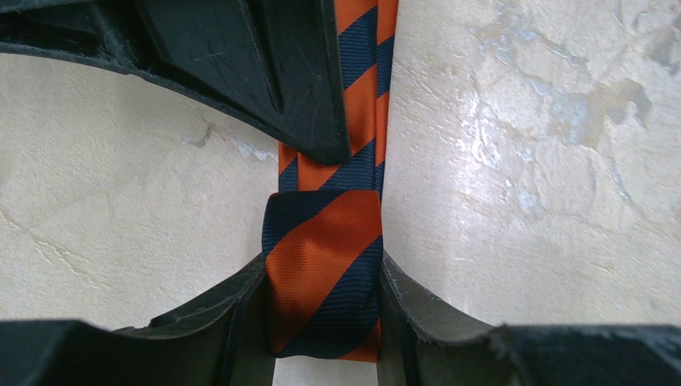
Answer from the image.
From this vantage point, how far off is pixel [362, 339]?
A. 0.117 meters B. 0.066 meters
A
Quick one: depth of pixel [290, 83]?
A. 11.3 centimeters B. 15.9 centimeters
A
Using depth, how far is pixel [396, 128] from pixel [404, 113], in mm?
8 millimeters
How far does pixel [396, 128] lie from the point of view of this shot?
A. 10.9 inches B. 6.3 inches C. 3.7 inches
B
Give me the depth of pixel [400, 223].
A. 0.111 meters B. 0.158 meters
B
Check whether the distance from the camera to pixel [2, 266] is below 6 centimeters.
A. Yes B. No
B
